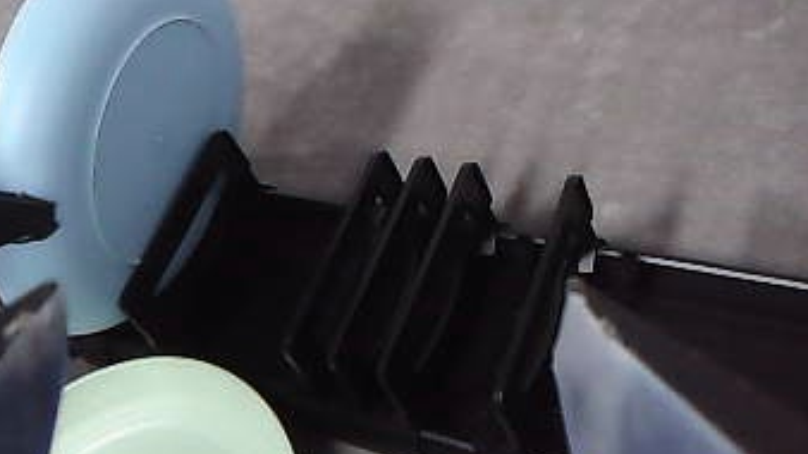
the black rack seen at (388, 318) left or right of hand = right
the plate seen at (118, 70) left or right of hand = left
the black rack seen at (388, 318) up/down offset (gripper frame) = 17.1 cm down
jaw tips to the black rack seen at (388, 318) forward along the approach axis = 26.5 cm
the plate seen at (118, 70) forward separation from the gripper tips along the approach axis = 33.4 cm
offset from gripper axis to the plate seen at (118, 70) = 8.6 cm left, 8.7 cm down
